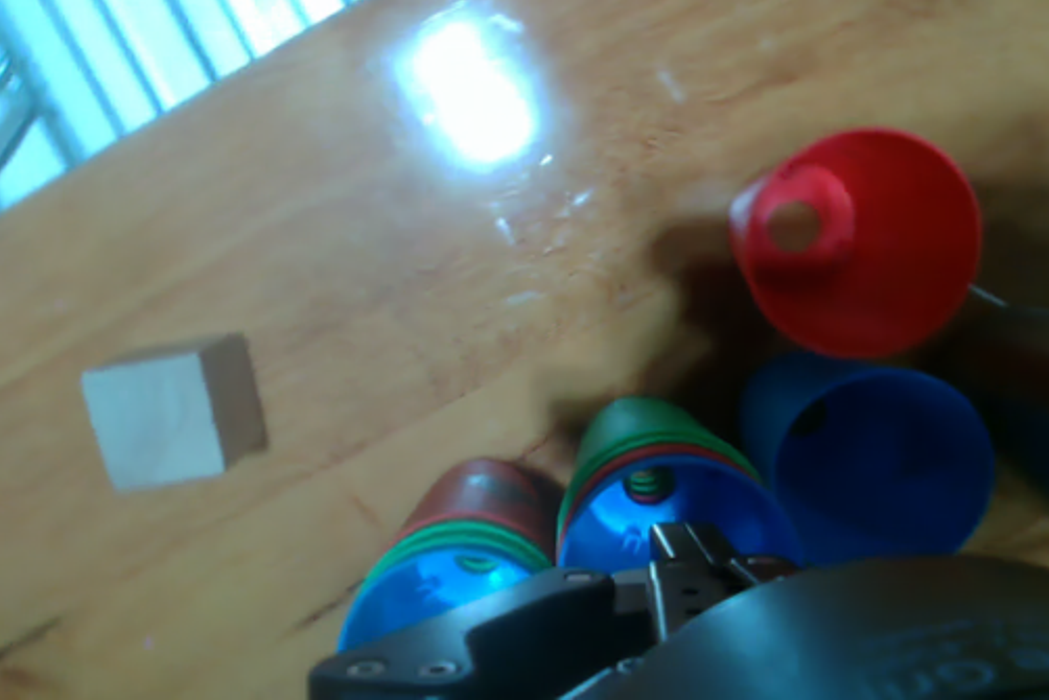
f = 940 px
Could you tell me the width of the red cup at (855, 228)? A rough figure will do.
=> 9 cm, roughly.
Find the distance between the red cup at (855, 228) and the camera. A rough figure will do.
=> The camera is 40 cm from the red cup at (855, 228).
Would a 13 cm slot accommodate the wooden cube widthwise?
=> yes
